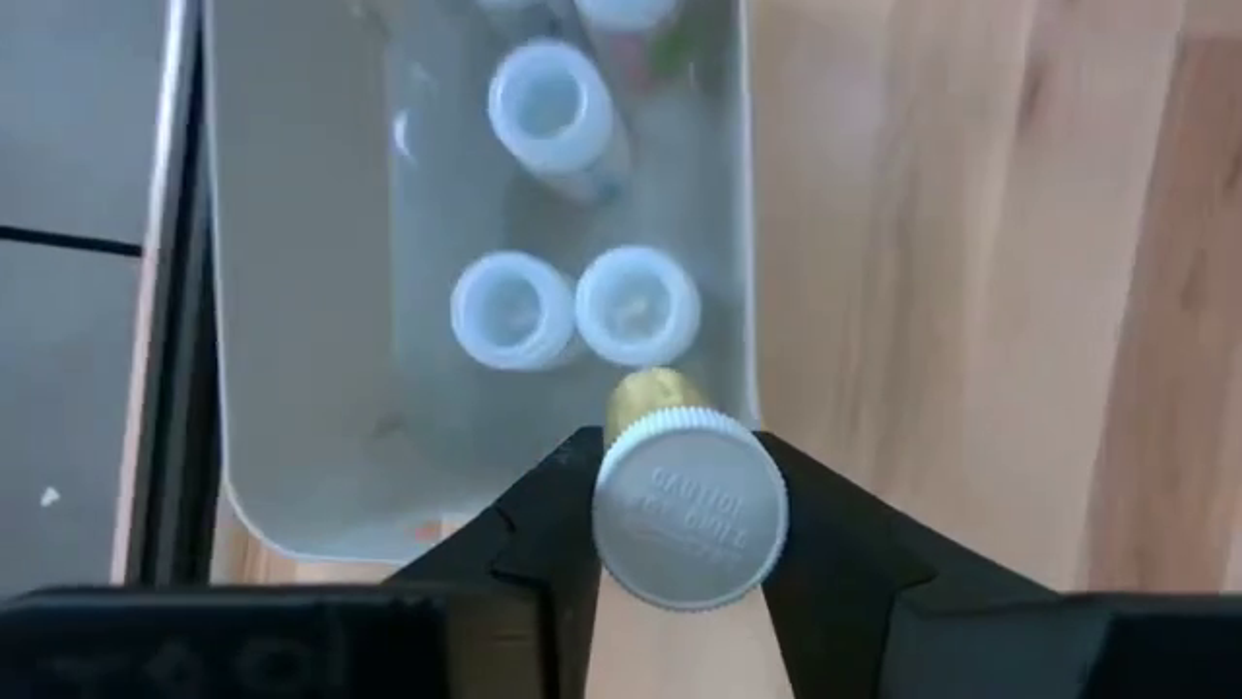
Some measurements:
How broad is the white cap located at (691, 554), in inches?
I'd estimate 1.0in.
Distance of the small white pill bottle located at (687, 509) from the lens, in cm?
I'd say 7.9cm.
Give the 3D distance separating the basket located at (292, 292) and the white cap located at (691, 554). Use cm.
About 15.8cm apart.
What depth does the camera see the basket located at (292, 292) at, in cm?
18.6cm from the camera.
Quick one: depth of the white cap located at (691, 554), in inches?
It's roughly 3.1in from the lens.
